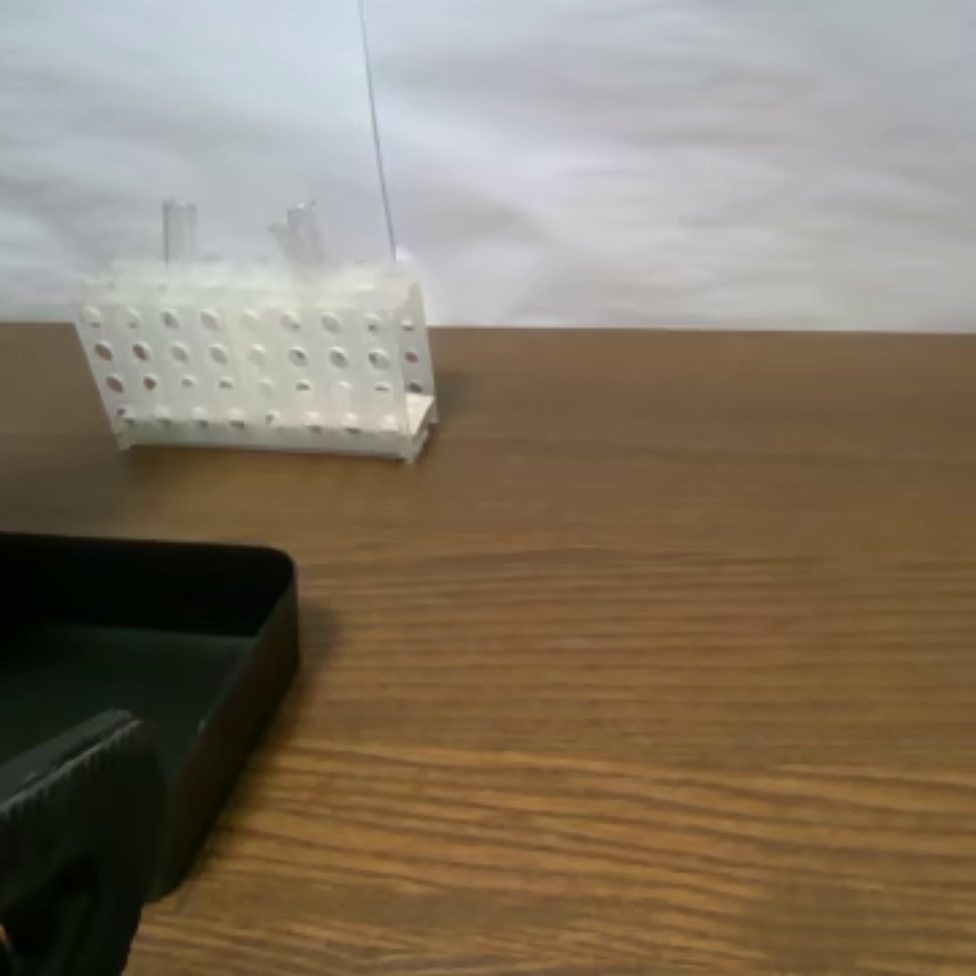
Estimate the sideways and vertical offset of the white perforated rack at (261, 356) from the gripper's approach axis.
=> left: 17.7 centimetres, down: 8.1 centimetres
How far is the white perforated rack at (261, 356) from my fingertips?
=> 41.3 centimetres
